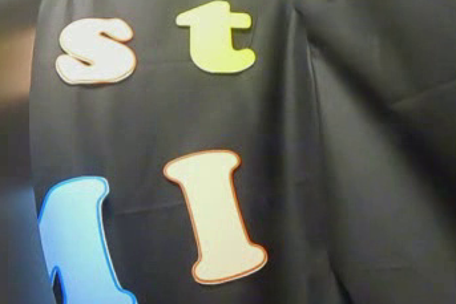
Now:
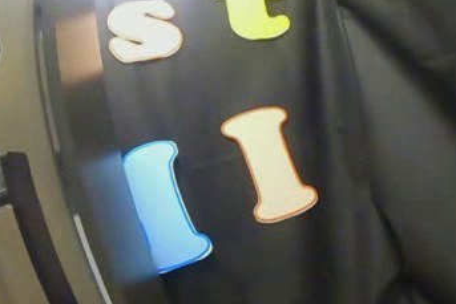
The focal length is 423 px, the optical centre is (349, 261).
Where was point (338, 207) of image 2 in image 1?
[290, 271]
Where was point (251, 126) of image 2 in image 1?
[198, 170]
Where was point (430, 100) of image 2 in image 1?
[399, 147]
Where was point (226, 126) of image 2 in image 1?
[170, 168]
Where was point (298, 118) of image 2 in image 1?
[252, 166]
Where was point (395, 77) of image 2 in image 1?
[361, 122]
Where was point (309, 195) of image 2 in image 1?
[257, 256]
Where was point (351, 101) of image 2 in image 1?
[311, 149]
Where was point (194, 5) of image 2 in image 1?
[155, 30]
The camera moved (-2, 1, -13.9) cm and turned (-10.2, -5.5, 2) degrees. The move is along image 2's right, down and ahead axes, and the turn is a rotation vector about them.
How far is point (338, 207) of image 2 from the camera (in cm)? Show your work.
Same point in image 1: (290, 271)
Lens distortion: too large to triangulate
Depth ≈ 110.6 cm
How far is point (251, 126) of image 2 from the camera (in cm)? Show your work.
Same point in image 1: (198, 170)
Lens distortion: too large to triangulate
Depth ≈ 98.4 cm
